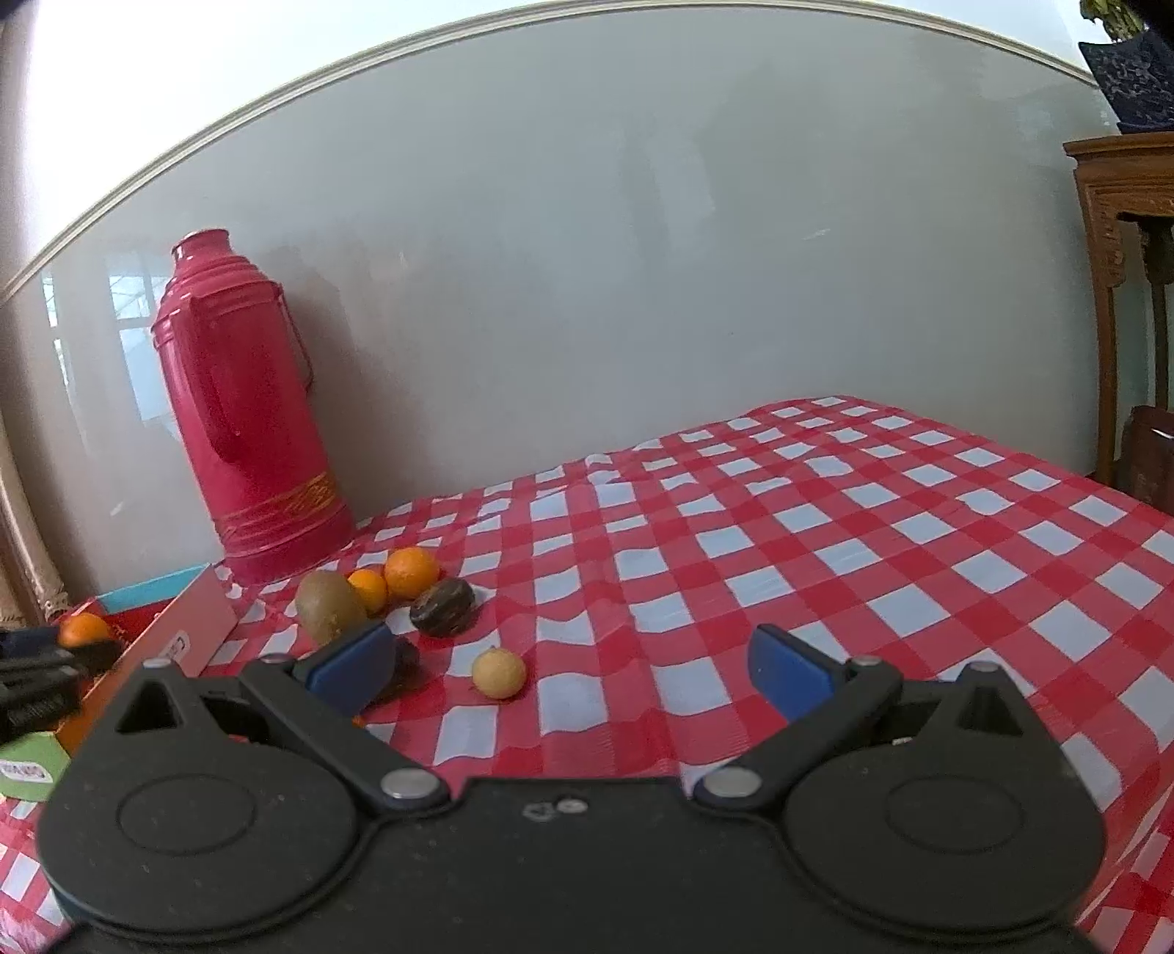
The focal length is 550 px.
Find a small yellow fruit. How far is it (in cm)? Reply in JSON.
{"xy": [499, 672], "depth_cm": 24.1}
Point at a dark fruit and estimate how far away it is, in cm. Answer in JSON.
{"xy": [442, 605], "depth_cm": 30.9}
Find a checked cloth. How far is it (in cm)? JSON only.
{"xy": [807, 529], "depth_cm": 32.4}
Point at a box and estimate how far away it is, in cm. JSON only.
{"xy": [172, 624], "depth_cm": 30.7}
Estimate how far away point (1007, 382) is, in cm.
62.3
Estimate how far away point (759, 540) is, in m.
0.332
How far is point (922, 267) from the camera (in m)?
0.572
